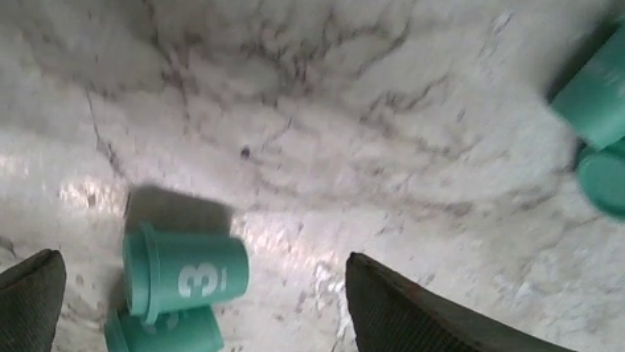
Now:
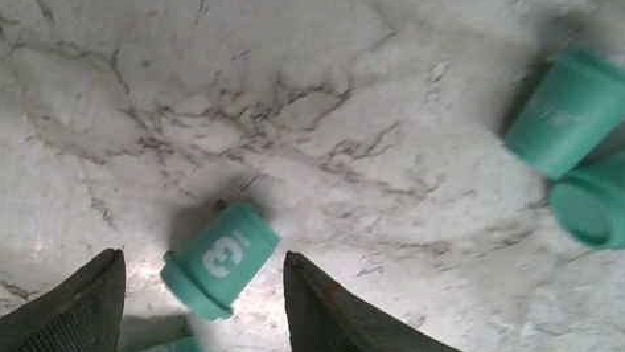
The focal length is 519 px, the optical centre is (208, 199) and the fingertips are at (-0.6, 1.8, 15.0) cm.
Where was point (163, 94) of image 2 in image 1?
[194, 21]
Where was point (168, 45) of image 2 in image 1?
out of view
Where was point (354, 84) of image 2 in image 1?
[411, 28]
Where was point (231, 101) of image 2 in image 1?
[274, 36]
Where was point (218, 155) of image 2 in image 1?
[251, 98]
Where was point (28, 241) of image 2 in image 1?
[17, 185]
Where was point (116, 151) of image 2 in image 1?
[132, 86]
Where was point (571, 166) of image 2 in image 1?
[619, 137]
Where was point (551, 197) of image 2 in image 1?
[582, 165]
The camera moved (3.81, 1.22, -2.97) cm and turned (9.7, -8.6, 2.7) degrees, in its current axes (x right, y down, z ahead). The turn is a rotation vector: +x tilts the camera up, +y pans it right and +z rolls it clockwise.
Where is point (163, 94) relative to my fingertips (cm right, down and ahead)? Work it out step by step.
Same point in image 1: (194, 21)
Lens distortion: small
With the camera's turn undone = (194, 21) rotated by (-9.7, 8.6, -2.7) degrees = (265, 113)
Disparity in x = 265 - 163 = 102 px
Pixels from centre = 265 - 208 = 57 px
Depth = (focal length × move right - pixels from centre × move ahead) / disparity = (519 × 3.81 - 57 × (-2.97)) / 102 = (1977.39 - (-169.29)) / 102 = 2146.68 / 102 = 21.0 cm
Right of the camera = (x - centre x) × depth / focal length = (163 - 208) × 21.0 / 519 = -1.8 cm
Down from the camera = (y - centre y) × depth / focal length = (94 - 199) × 21.0 / 519 = -4.2 cm
Offset = (right, down, depth) - fingertips = (-1.8, -4.2, 21.0) - (-0.6, 1.8, 15.0) = (-1.2, -6.0, 6.0) cm
Between the fingers? no
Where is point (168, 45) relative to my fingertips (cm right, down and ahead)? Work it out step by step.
Same point in image 1: out of view, so can't triangulate
Estimated depth ≈ 20.3 cm
Right of the camera = (x - centre x) × depth / focal length = (168 - 208) × 20.3 / 519 = -1.6 cm
Down from the camera = (y - centre y) × depth / focal length = (45 - 199) × 20.3 / 519 = -6.0 cm
Offset = (right, down, depth) - fingertips = (-1.6, -6.0, 20.3) - (-0.6, 1.8, 15.0) = (-1.0, -7.8, 5.3) cm
Between the fingers? no
